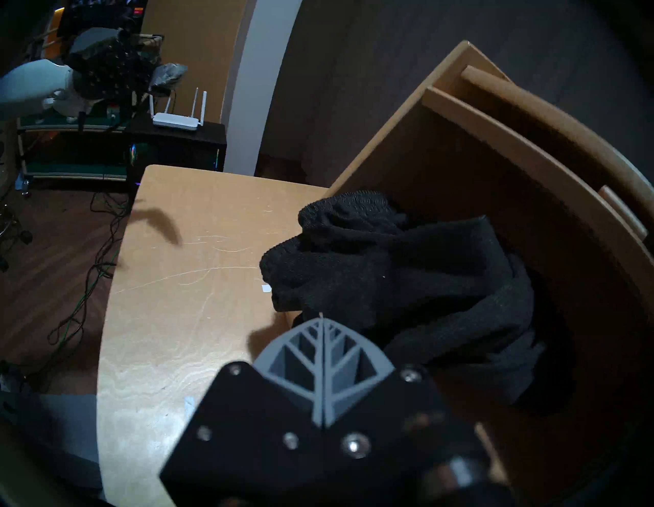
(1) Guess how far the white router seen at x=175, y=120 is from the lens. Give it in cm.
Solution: It's 104.6 cm away.
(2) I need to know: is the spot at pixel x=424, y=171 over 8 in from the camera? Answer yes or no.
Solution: Yes.
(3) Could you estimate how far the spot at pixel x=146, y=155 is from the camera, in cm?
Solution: Roughly 103.2 cm.
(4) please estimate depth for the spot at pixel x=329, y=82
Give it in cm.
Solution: 207.5 cm, roughly.
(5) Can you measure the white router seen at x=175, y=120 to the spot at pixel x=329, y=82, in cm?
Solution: Around 154.8 cm.
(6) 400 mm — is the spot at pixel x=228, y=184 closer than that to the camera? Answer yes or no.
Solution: No.
